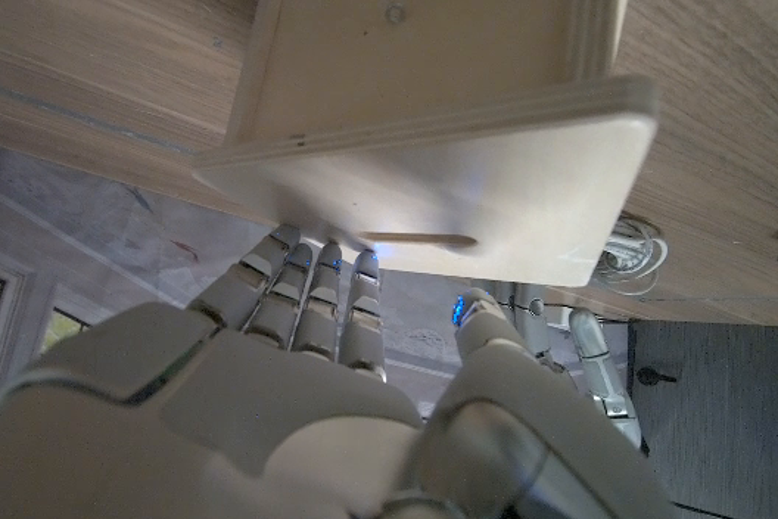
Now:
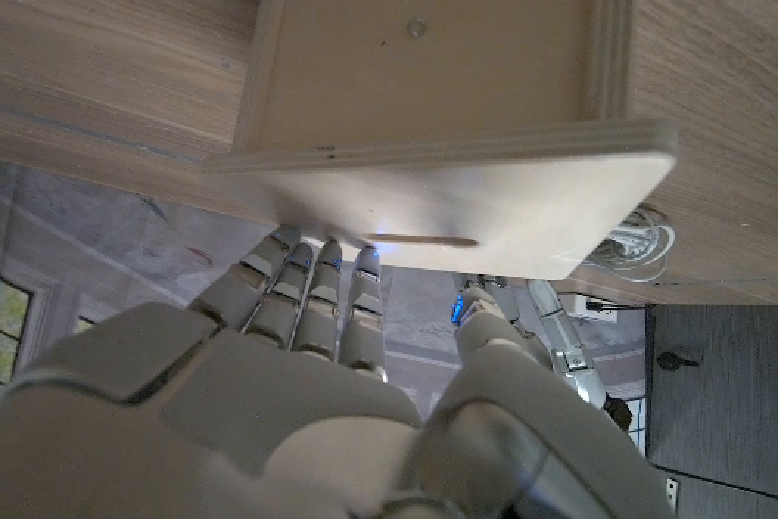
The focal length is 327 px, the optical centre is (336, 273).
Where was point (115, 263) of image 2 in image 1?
[96, 254]
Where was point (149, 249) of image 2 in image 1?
[132, 241]
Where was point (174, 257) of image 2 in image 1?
[158, 250]
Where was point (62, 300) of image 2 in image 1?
[37, 289]
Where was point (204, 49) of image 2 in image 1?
[194, 25]
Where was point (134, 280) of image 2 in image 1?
[114, 273]
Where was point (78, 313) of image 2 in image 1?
[53, 304]
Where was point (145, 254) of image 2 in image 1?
[127, 246]
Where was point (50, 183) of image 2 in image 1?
[30, 167]
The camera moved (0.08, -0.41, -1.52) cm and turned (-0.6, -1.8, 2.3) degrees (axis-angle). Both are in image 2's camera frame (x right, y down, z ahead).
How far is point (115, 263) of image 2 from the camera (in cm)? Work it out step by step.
Match in image 1: (96, 254)
Lens distortion: small
Corrected for the turn = (96, 254) rotated by (0.6, 1.8, -2.3) degrees = (111, 260)
Disparity in x = 111 − 115 = -4 px, too small to triangulate
Depth ≈ 68.8 cm
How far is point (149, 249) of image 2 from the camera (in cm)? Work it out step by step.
Match in image 1: (132, 241)
Lens distortion: small
Corrected for the turn = (132, 241) rotated by (0.6, 1.8, -2.3) degrees = (145, 246)
Disparity in x = 145 − 149 = -4 px, too small to triangulate
Depth ≈ 70.6 cm
